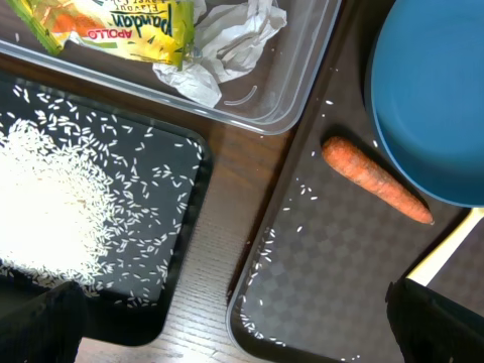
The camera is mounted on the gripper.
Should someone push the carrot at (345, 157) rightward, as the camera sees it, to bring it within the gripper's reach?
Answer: no
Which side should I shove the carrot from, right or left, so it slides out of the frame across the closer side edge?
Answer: left
